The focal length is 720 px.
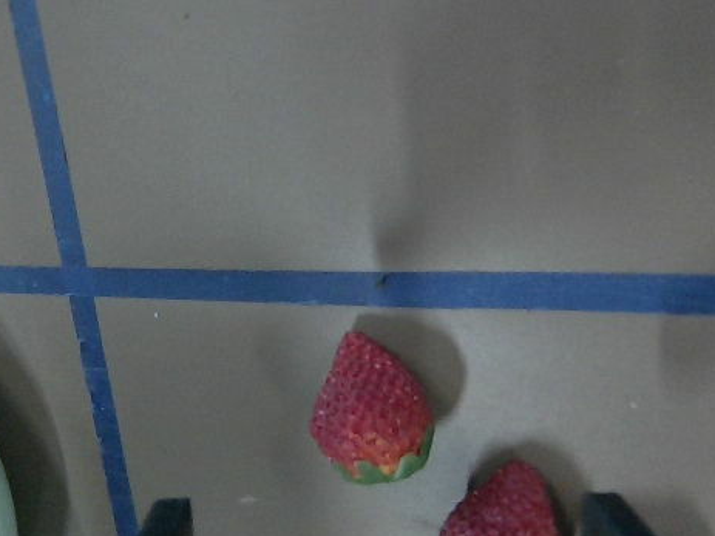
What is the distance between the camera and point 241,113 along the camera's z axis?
18.8 centimetres

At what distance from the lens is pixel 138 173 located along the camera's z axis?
0.204 meters

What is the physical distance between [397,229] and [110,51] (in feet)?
0.305

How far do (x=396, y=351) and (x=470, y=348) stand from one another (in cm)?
2.0

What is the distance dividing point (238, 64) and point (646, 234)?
10.8 centimetres

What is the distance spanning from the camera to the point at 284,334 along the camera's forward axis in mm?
206

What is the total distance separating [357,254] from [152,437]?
10.0 cm

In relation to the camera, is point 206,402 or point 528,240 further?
point 206,402

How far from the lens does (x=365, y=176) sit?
183mm

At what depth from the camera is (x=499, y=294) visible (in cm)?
18.3

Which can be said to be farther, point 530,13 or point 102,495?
point 102,495

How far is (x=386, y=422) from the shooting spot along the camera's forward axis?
0.585 ft

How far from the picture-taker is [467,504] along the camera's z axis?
0.187 m

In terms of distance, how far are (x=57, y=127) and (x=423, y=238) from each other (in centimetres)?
11.3

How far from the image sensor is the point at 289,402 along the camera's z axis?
21.3cm

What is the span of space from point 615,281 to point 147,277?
5.17 inches

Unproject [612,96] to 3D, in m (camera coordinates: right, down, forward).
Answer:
(0.056, -0.038, 0.160)

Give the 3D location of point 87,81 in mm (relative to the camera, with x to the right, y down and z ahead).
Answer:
(-76, -53, 200)

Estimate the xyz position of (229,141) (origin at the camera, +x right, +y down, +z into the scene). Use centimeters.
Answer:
(-3.5, -3.4, 19.2)

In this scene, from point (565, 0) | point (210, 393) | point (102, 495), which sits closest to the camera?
point (565, 0)

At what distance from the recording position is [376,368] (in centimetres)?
18.2

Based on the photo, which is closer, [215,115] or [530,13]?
[530,13]

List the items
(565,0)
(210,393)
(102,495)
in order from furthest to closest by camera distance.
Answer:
1. (102,495)
2. (210,393)
3. (565,0)
